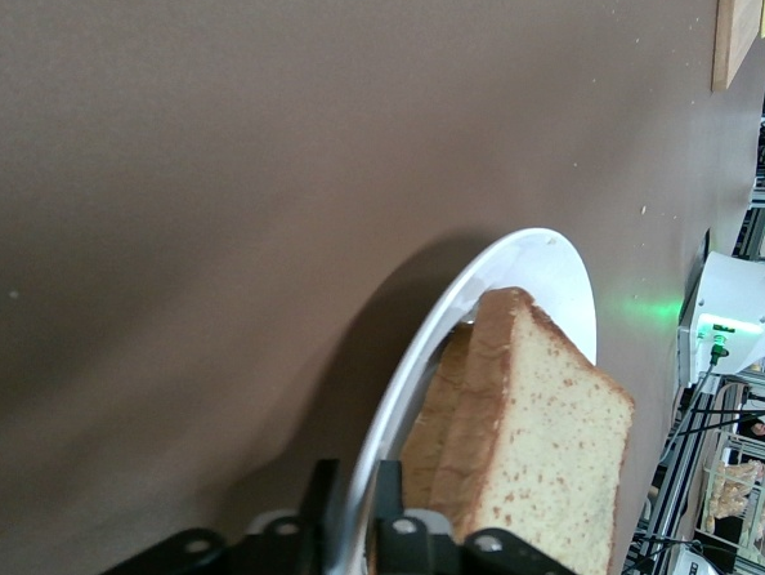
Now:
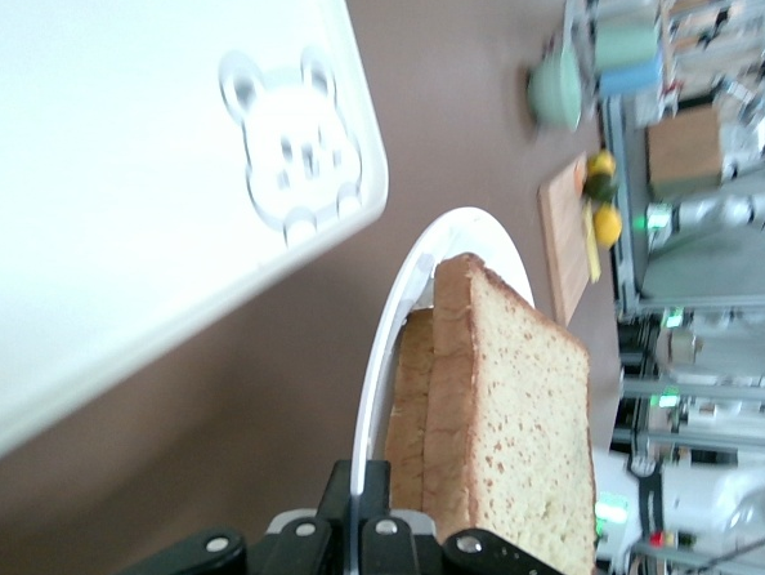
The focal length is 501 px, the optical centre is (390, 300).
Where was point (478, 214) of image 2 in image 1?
moved
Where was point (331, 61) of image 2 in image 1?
out of view
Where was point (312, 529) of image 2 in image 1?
on the gripper
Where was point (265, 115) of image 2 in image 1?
out of view
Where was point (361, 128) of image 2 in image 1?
out of view
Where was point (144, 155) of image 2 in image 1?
out of view
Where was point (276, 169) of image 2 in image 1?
out of view
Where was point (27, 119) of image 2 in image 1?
out of view
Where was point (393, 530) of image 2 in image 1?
on the gripper
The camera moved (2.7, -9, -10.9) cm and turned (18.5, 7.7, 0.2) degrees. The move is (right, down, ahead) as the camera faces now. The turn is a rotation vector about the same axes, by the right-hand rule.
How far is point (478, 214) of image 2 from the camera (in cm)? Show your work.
Match in image 1: it moved, so can't triangulate
Depth by eye ~ 22.0 cm
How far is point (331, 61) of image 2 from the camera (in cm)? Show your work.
Match in image 1: out of view, so can't triangulate
Depth by eye ~ 31.7 cm
